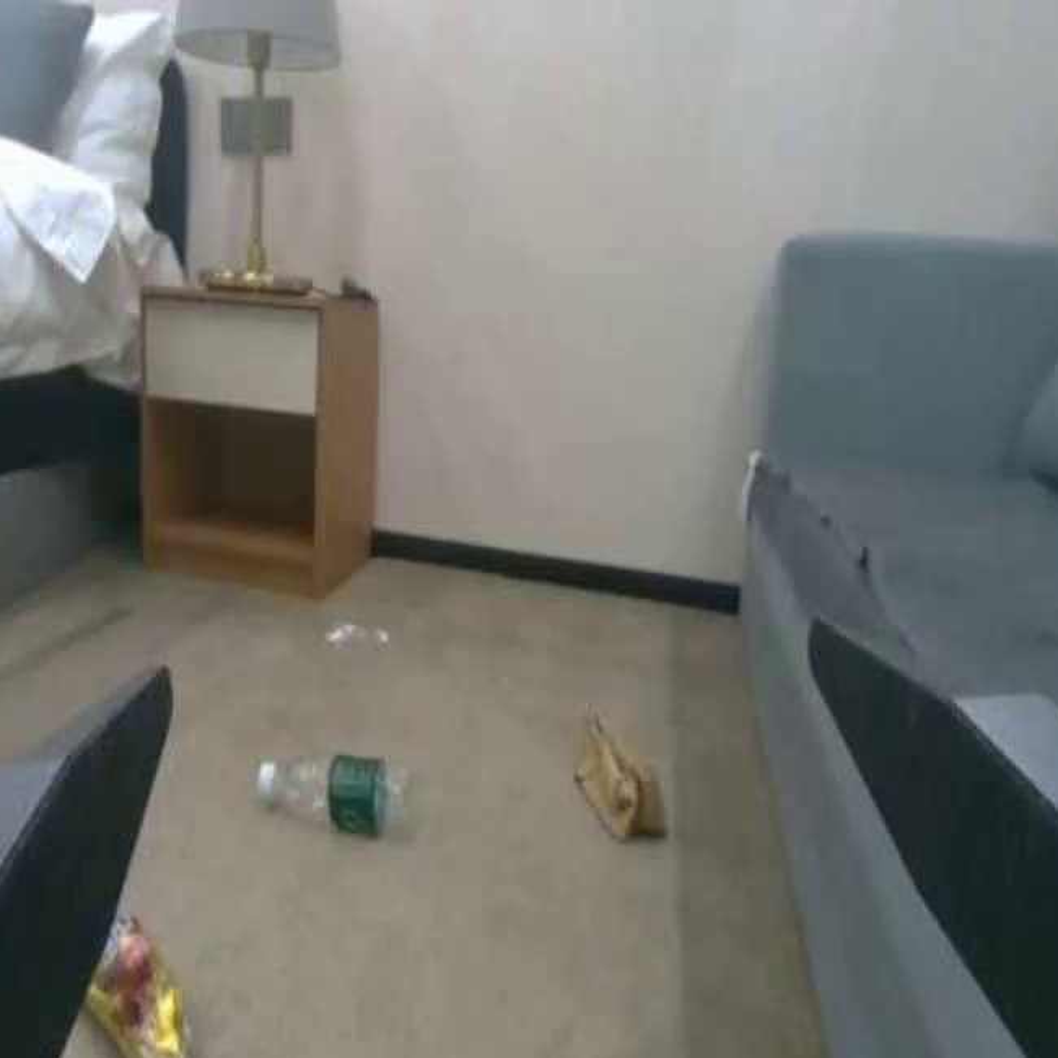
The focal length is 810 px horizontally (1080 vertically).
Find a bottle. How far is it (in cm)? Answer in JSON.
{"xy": [357, 795], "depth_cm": 88.8}
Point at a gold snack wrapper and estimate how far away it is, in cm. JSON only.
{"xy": [134, 995], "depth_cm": 65.7}
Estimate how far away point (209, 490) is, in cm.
183.9
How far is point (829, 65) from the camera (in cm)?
147.6
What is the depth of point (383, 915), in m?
0.792
